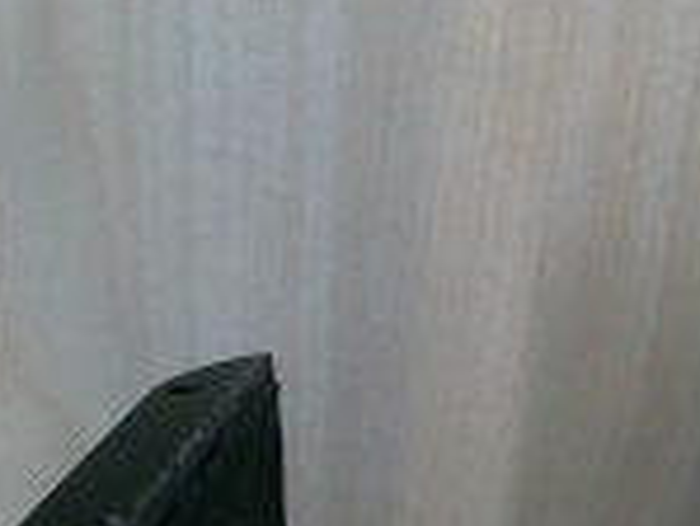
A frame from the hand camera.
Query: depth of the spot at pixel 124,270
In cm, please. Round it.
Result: ~17 cm
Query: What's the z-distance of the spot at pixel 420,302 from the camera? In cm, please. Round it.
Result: ~16 cm
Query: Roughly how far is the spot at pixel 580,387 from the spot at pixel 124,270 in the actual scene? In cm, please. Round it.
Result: ~7 cm
